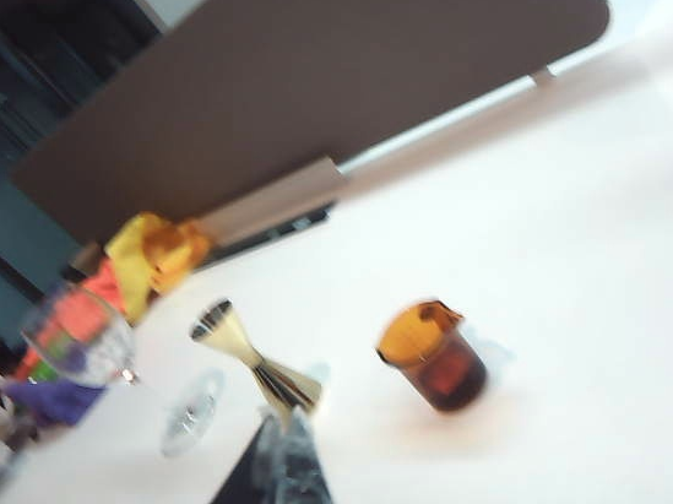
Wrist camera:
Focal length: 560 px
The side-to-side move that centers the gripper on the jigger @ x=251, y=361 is 0.071 metres left.
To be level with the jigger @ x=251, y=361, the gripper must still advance 0.278 metres.
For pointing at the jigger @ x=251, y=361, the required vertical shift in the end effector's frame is down.
